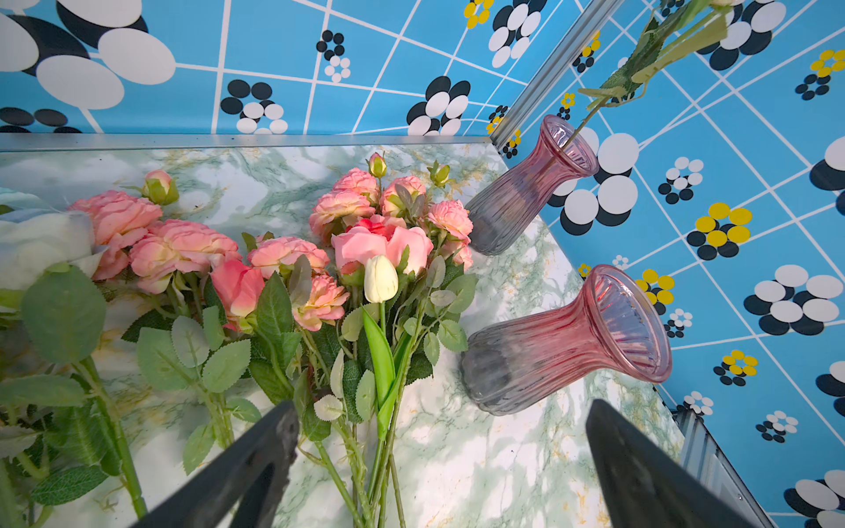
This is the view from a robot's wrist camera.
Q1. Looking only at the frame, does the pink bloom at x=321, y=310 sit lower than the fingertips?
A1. no

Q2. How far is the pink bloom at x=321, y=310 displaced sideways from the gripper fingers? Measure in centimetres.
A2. left by 11.5

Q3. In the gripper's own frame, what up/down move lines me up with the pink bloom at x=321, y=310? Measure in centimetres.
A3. down by 9.7

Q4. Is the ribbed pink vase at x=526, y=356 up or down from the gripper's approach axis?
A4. down

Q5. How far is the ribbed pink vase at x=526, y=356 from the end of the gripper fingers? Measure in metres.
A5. 0.238

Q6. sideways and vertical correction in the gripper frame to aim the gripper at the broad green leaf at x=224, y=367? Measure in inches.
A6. left by 6.9 / down by 4.1

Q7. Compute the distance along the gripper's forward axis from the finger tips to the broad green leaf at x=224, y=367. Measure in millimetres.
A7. 114

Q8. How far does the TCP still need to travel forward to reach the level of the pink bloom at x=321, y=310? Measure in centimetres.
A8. 17.4

